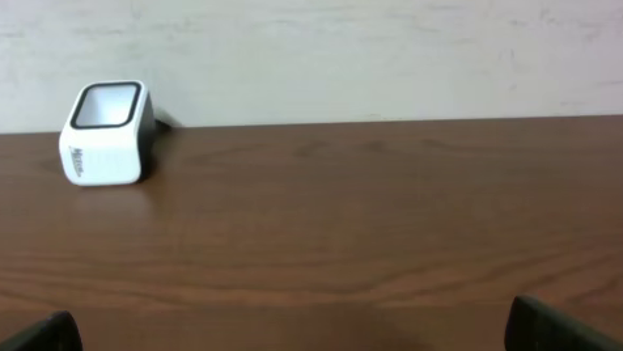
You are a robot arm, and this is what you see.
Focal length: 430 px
the spot at pixel (552, 170) depth value - 50 centimeters
camera range to the spot at pixel (21, 219) - 41 centimeters
farther one between the spot at pixel (164, 176) and the spot at pixel (458, 84) - The spot at pixel (458, 84)
the spot at pixel (504, 36) distance to camera - 57 centimeters
the spot at pixel (486, 271) distance to camera - 35 centimeters
the spot at pixel (213, 262) depth (from camera) - 36 centimeters
the spot at pixel (552, 170)–the spot at pixel (213, 262) distance - 39 centimeters
